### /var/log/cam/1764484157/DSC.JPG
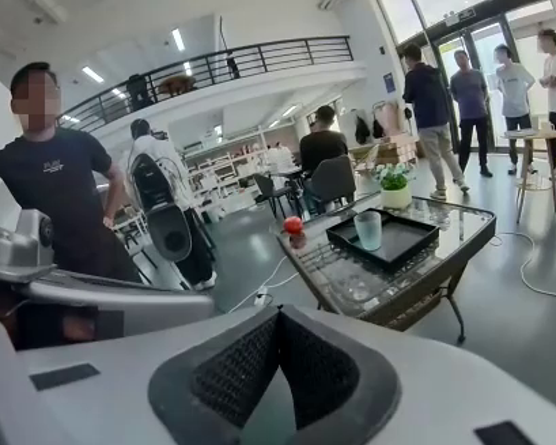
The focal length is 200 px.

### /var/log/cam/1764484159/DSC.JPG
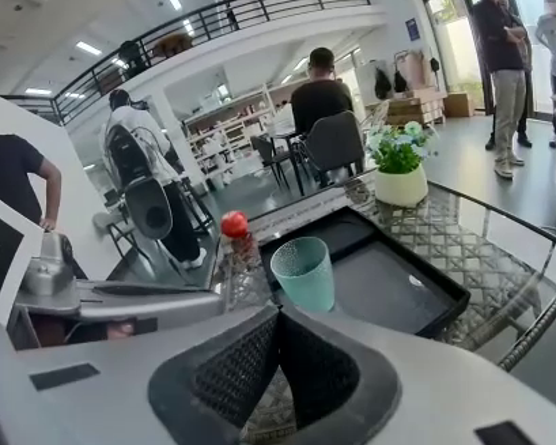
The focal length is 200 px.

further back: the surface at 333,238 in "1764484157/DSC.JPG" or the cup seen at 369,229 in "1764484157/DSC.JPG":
The surface at 333,238 in "1764484157/DSC.JPG".
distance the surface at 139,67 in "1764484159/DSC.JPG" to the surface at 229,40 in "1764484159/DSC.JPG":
6 ft.
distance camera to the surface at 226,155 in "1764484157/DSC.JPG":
14 ft.
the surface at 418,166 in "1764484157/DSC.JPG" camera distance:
11 ft.
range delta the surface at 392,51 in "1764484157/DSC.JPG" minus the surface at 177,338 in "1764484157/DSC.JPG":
11 ft.
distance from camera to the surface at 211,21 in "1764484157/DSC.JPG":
12 ft.
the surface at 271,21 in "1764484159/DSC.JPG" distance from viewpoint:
9 ft.
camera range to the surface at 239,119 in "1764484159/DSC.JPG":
12 ft.
